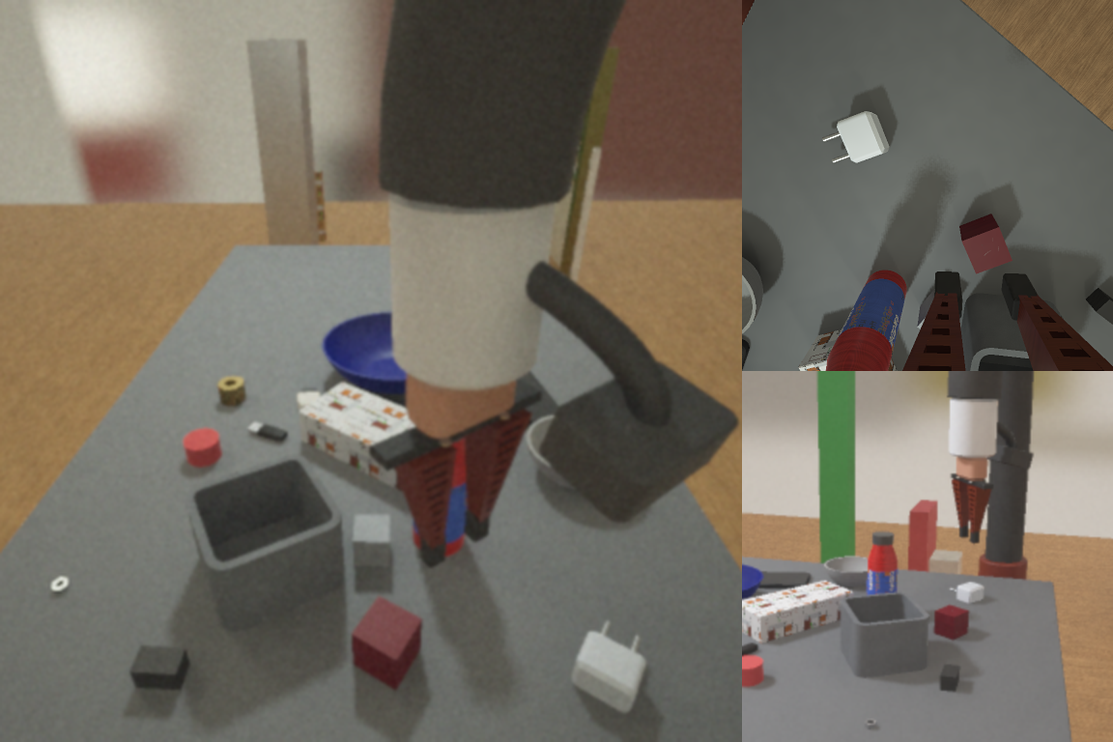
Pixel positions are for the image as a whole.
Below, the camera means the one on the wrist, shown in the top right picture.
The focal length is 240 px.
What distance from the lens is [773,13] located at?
7.91 inches

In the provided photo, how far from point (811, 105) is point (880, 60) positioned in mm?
71

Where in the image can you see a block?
(1107, 307)

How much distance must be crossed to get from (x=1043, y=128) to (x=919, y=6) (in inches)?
5.58

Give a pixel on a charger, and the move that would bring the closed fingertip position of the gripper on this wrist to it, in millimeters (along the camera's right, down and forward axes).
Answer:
[860,137], offset (-76, -80, 89)

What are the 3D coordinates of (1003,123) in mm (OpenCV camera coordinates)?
(66, -54, 207)

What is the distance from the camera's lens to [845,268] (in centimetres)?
24.9

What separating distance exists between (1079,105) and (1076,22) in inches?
41.83

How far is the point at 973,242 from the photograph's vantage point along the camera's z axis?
19.8 centimetres

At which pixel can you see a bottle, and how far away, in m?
(871,326), 0.177 m

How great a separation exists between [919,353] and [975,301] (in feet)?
0.629

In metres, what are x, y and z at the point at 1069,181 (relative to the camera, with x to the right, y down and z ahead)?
(0.130, -0.004, 0.213)

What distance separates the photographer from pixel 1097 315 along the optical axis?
24.2 cm

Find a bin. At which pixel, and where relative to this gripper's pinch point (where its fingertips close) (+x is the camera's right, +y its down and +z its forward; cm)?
(992, 335), offset (3.0, 8.0, 8.9)

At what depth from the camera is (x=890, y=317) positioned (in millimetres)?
194

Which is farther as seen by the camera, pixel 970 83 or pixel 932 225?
pixel 932 225

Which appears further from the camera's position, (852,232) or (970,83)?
(852,232)

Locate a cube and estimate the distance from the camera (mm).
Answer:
(984, 243), 197 mm

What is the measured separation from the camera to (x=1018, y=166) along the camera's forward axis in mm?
214

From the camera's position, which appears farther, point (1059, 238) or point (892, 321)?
point (1059, 238)

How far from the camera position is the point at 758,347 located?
0.278m

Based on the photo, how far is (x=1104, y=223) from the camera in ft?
0.722
